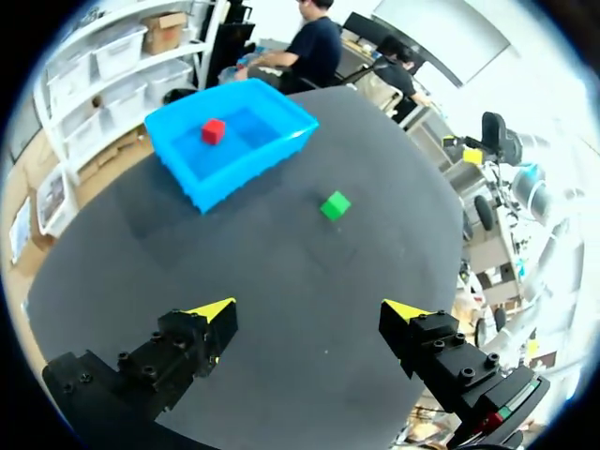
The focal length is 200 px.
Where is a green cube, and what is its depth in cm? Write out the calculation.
Pixel: (336, 205)
Edge pixels: (326, 215), (345, 197)
Apparent size = sqrt((345 - 326)^2 + (215 - 197)^2) = 26 px
Physical size ≈ 4.2 cm
Distance from the camera = focal length * physical size / apparent size = 200 * 4.2 / 26 = 32.3 cm
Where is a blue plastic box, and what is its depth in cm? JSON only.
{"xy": [269, 128], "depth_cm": 33.9}
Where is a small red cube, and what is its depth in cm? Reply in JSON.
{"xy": [213, 130], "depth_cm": 25.1}
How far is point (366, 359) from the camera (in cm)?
24.5
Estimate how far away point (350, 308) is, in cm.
27.0
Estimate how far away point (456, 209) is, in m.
0.602
